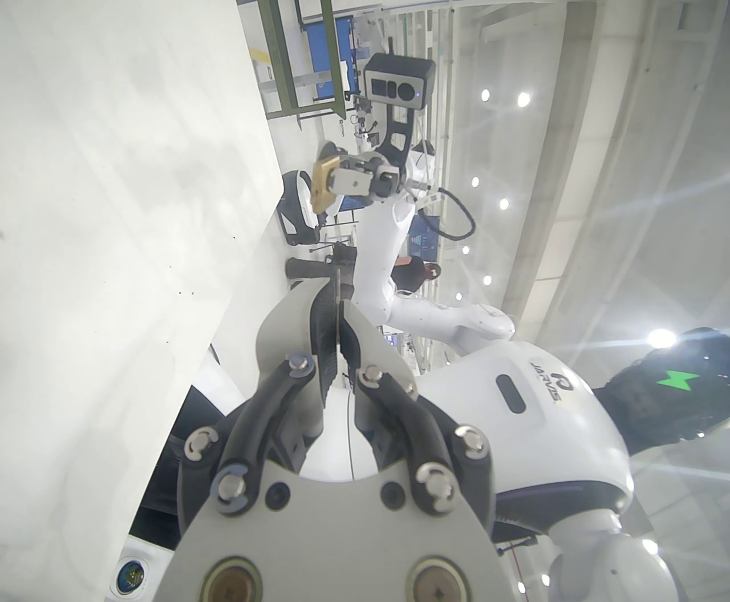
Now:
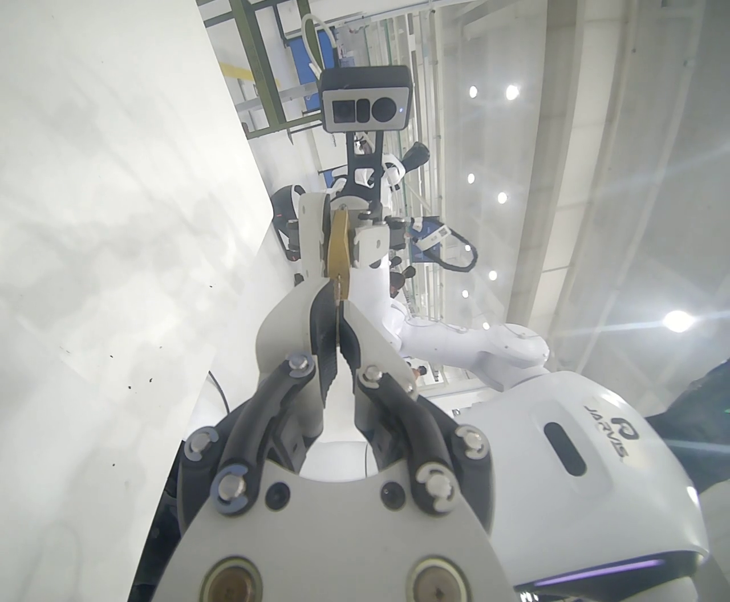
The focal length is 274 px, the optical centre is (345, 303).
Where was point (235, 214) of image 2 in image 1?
[251, 180]
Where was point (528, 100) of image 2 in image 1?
[538, 109]
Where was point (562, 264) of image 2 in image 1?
[555, 275]
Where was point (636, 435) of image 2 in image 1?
[571, 387]
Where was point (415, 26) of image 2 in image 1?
[434, 23]
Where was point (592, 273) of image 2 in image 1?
[583, 285]
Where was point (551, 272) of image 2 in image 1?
[543, 281]
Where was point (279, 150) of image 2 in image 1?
[288, 135]
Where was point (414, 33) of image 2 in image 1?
[432, 30]
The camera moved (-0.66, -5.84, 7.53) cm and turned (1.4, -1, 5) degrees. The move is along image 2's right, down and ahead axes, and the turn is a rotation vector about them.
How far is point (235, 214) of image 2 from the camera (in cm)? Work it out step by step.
Match in image 1: (251, 180)
Lens distortion: small
Corrected for the turn = (251, 180) rotated by (-1.4, 1, -5) degrees = (247, 197)
Shift in y = 197 - 214 = -17 px
Pixels from centre = 197 - 303 = -106 px
Depth = (focal length * move down - pixels from centre * move ahead) / shift = (274 * (-5.84) - (-106) * 7.53) / (-17) = (-1600.16 - (-798.18)) / (-17) = -801.98 / (-17) = 47.2 cm
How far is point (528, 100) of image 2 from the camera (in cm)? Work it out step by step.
Match in image 1: (538, 109)
Lens distortion: too large to triangulate
Depth by eye ≈ 376.8 cm
